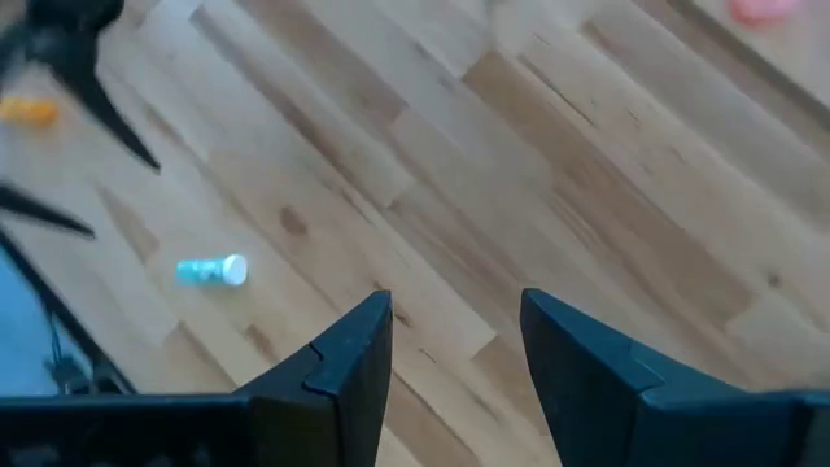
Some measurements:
What's the sideways correction so the jaws line up with the white cap at pixel <235, 265>, in m?
=> left 0.187 meters
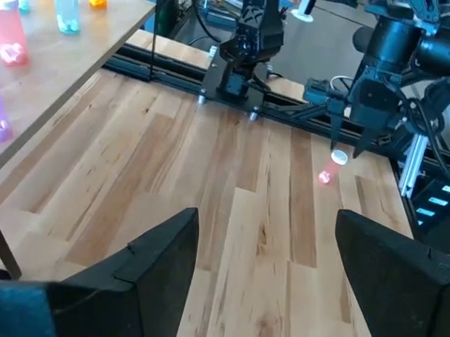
What's the sideways correction so the jaws line up with the pink bottle at pixel <5, 28>, in m?
=> left 0.230 meters
